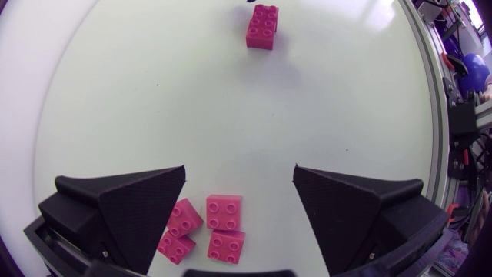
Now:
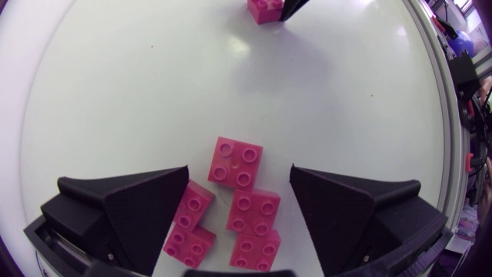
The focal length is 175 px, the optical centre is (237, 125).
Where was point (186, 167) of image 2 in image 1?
on the gripper
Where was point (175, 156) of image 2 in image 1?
hidden
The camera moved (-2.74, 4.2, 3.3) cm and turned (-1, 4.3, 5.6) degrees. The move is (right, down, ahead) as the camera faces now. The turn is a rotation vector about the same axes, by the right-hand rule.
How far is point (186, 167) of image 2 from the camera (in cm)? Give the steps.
In image 1: it moves with the camera, so can't triangulate
Depth by eye: about 11.2 cm
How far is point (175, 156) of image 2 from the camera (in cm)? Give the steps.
In image 1: hidden, so can't triangulate
Depth by eye: about 13.6 cm
